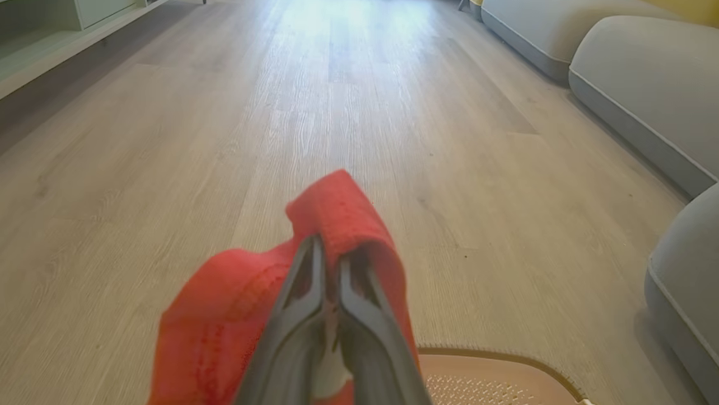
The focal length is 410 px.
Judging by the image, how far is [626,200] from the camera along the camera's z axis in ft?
3.743

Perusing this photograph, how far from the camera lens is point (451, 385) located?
520mm

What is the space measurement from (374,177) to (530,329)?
527 mm

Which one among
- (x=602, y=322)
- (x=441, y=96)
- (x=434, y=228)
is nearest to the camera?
(x=602, y=322)

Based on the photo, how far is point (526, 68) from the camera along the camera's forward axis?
206.9cm

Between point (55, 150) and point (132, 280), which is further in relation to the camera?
point (55, 150)

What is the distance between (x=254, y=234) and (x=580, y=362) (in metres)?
0.649

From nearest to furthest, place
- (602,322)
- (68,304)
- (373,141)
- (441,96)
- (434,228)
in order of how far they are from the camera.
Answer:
(68,304) → (602,322) → (434,228) → (373,141) → (441,96)

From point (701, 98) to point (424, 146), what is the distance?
0.766 metres

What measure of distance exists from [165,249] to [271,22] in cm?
182.5

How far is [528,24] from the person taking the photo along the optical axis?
82.36 inches

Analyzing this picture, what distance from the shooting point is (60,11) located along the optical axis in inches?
43.97

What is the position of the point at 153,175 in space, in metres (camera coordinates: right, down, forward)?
(-0.508, -0.067, 0.966)

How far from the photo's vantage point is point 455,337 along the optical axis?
69.9 centimetres

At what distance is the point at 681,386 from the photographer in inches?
26.42

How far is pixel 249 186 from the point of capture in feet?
3.195

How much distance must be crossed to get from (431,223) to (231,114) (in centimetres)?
74.7

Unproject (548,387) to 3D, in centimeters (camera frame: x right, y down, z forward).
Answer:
(22.6, 22.2, 49.1)

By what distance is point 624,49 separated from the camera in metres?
1.429

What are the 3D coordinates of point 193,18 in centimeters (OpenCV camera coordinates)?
(-90.9, -100.3, 213.0)

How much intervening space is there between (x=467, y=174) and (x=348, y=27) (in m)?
1.581

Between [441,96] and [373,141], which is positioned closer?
[373,141]
